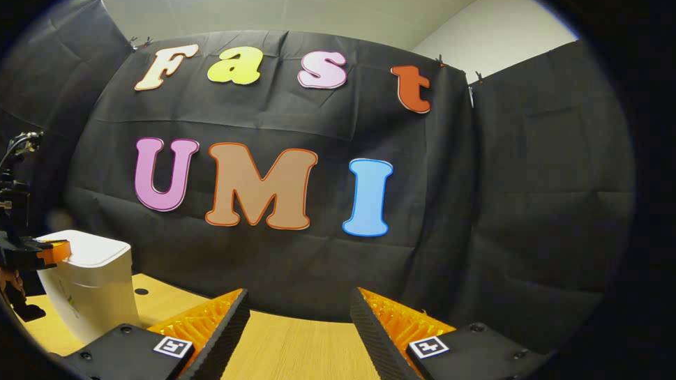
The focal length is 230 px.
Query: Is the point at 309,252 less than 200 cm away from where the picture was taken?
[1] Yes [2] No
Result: [1]
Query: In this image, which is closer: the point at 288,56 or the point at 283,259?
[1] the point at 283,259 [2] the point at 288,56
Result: [1]
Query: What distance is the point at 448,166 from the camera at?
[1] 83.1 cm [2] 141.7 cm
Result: [1]
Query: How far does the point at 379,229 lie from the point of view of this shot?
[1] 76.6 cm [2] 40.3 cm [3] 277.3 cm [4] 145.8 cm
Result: [1]
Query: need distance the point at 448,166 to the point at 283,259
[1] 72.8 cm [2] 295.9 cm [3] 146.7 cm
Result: [1]
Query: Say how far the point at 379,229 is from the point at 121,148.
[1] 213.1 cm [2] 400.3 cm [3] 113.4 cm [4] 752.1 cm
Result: [3]
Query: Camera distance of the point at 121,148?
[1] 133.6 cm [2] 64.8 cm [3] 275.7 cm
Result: [2]
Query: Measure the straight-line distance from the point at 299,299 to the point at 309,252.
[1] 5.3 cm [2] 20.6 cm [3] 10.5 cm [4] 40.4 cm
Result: [2]
